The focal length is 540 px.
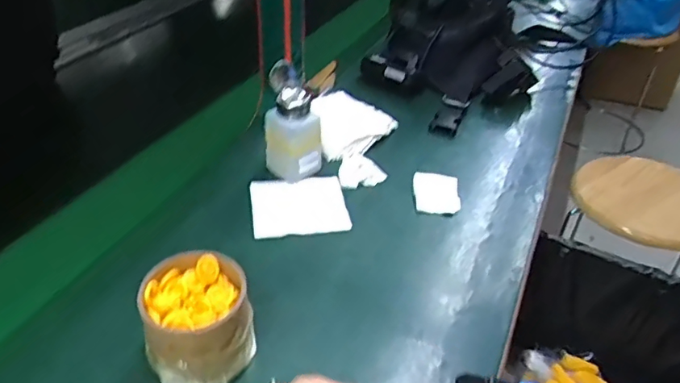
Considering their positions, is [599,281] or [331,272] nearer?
[331,272]

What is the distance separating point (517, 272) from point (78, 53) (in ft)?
2.533

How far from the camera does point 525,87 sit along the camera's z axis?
0.839 m

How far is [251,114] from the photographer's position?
666 mm

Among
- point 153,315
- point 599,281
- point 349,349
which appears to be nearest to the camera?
point 153,315

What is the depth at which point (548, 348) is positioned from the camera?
0.840 metres

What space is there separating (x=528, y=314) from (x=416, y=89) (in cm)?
38.4

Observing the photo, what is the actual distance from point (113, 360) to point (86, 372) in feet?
0.068

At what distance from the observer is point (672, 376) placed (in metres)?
0.778

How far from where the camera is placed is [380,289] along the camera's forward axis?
0.501 meters

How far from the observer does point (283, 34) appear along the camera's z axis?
24.80 inches

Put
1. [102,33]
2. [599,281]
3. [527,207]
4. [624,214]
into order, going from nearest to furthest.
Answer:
[527,207] → [599,281] → [102,33] → [624,214]

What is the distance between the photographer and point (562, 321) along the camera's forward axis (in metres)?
0.815

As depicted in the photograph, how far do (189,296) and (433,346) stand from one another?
0.684ft

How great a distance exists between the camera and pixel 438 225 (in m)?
0.584

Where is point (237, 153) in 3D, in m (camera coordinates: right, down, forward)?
(-0.126, -0.046, 0.654)

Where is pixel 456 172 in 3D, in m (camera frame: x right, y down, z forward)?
(0.139, -0.022, 0.651)

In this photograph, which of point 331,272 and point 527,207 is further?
point 527,207

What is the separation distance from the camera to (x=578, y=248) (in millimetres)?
790

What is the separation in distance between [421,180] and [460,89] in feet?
0.784

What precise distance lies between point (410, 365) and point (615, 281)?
458mm

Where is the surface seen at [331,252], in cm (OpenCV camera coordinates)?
(-0.8, 6.2, 54.0)
